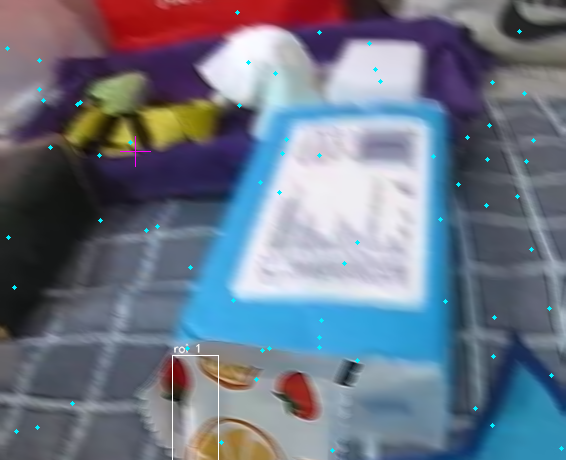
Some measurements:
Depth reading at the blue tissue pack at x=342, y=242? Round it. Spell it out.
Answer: nineteen centimetres
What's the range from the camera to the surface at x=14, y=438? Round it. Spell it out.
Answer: twenty-two centimetres
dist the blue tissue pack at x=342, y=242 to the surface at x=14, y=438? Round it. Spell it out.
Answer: seventeen centimetres
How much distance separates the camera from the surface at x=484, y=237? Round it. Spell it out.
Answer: twenty-six centimetres
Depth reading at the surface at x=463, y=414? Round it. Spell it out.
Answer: nineteen centimetres
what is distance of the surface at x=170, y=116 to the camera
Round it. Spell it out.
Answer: thirty-seven centimetres
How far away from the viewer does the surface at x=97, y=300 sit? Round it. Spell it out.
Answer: twenty-eight centimetres
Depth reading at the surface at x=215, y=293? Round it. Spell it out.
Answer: eighteen centimetres
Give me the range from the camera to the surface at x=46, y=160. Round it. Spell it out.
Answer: thirty-one centimetres
